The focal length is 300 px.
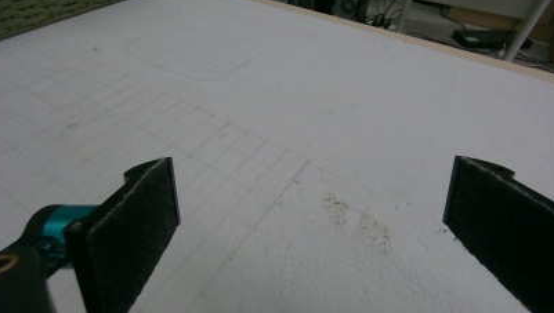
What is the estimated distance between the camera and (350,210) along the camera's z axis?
0.200 m

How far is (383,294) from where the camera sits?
0.161 metres

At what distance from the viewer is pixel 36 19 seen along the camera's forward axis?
0.377 meters

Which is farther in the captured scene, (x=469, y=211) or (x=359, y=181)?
(x=359, y=181)

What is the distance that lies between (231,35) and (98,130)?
0.212 metres

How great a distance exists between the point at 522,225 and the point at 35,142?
300mm

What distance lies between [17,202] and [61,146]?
5.3cm

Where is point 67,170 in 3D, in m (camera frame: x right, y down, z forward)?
(-0.152, 0.010, 0.217)

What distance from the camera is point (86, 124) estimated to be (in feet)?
0.833

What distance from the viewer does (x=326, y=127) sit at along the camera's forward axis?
0.260 m

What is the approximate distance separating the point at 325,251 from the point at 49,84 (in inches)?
12.05

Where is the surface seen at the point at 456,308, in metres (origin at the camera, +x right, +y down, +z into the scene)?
(0.095, 0.081, 0.157)

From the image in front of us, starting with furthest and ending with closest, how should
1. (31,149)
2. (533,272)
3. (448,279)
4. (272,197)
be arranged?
(31,149) → (272,197) → (448,279) → (533,272)

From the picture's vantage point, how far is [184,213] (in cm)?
19.4

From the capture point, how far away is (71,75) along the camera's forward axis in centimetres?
30.8

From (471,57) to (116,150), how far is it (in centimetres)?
40.9

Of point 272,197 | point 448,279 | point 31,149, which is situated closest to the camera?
point 448,279

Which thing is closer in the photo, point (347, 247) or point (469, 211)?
point (469, 211)

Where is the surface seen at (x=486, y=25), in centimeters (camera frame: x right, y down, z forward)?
(141.7, -88.6, 200.4)

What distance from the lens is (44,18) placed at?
384 millimetres

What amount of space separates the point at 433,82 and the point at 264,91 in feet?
0.593

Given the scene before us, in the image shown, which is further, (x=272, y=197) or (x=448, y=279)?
(x=272, y=197)

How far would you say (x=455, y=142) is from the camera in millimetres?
251
